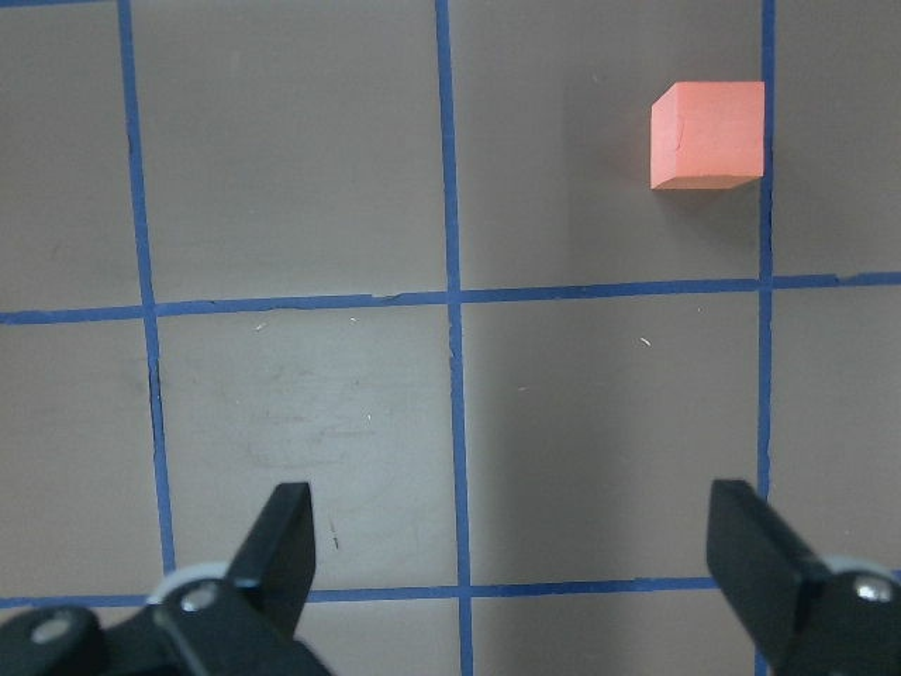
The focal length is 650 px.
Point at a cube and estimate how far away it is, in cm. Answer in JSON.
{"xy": [706, 123], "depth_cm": 43.9}
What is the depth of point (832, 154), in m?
0.500
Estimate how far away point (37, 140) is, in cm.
50.3
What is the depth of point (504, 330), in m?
0.508
